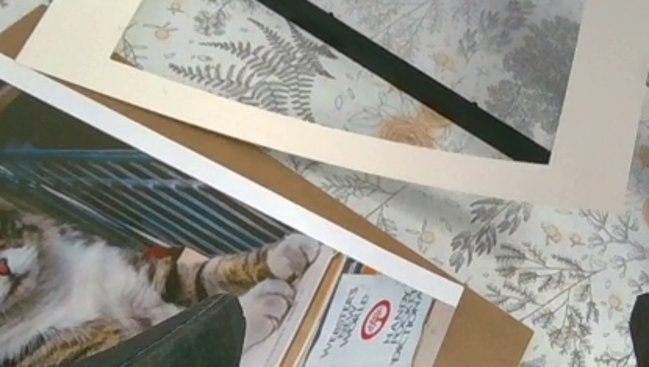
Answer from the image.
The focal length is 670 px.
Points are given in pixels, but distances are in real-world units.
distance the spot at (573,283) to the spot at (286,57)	0.269 meters
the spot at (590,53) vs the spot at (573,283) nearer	the spot at (590,53)
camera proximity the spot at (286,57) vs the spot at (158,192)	the spot at (158,192)
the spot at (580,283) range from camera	0.467 meters
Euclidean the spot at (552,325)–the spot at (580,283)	0.043 meters
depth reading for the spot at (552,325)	0.447 meters
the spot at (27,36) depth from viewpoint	0.486 meters
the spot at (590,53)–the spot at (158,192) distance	0.281 meters
